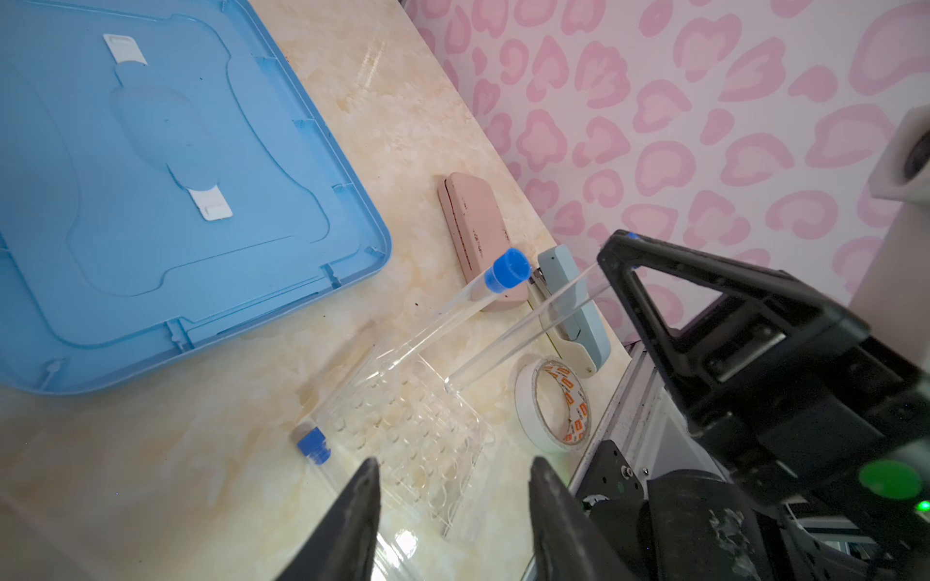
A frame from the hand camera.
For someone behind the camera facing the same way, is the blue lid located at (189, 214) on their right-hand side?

no

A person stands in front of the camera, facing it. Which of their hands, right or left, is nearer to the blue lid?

right

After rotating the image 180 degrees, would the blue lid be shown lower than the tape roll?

yes

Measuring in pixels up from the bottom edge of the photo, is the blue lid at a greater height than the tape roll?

yes

